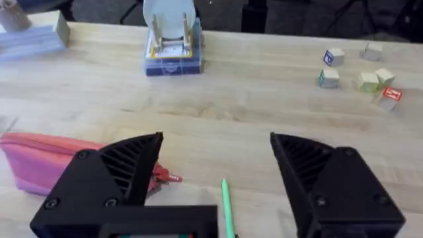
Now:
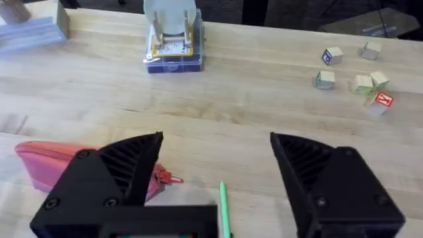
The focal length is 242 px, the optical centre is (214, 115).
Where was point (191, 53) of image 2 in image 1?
[190, 56]
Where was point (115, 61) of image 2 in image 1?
[114, 65]
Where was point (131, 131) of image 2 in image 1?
[127, 131]
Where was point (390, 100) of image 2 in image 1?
[398, 94]
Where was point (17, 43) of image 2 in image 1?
[16, 50]
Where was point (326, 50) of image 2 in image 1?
[327, 51]
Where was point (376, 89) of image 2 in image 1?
[382, 86]
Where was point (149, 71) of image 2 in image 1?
[147, 73]
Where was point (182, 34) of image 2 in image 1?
[181, 38]
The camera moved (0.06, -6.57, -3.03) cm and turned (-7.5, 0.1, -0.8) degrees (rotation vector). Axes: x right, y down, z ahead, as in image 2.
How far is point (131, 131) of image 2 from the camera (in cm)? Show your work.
Same point in image 1: (127, 131)
Lens distortion: small
Without the rotation = (127, 131) rotated by (7.5, -0.1, 0.8) degrees = (127, 98)
Disparity in y = 98 − 131 = -33 px
Pixels from centre = 98 − 115 = -17 px
Depth = (focal length × move down − pixels from centre × move ahead) / disparity = (242 × (-6.57) − (-17) × (-3.03)) / (-33) = (-1589.94 − 51.51) / (-33) = -1641.45 / (-33) = 49.7 cm
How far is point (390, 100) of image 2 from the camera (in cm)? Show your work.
Same point in image 1: (398, 94)
Lens distortion: small
Without the rotation = (398, 94) rotated by (7.5, -0.1, 0.8) degrees = (401, 64)
Disparity in y = 64 − 100 = -36 px
Pixels from centre = 64 − 115 = -51 px
Depth = (focal length × move down − pixels from centre × move ahead) / disparity = (242 × (-6.57) − (-51) × (-3.03)) / (-36) = (-1589.94 − 154.53) / (-36) = -1744.47 / (-36) = 48.5 cm
